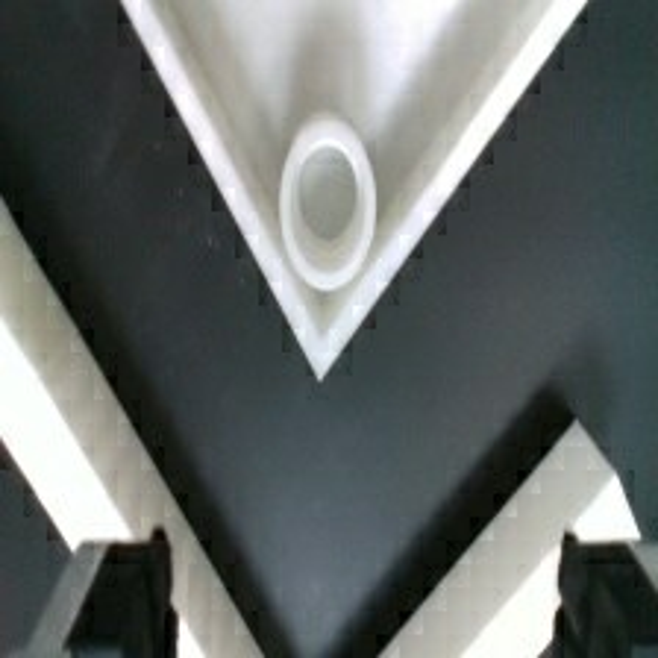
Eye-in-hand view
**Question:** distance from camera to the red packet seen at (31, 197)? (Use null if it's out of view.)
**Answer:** null

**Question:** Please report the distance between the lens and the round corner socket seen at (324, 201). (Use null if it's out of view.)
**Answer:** About 17.4 cm.

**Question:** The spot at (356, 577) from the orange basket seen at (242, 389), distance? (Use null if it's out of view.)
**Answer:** null

